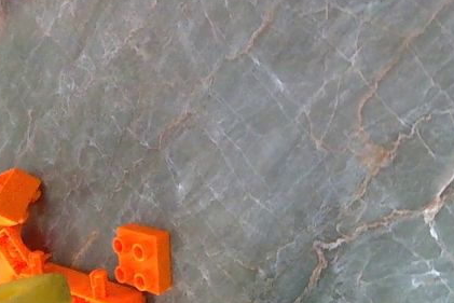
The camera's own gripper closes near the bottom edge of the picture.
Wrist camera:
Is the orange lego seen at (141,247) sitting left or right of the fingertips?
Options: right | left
left
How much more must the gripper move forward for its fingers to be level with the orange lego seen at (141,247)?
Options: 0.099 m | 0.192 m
0.099 m
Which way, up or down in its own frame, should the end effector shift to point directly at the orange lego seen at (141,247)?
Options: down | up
down
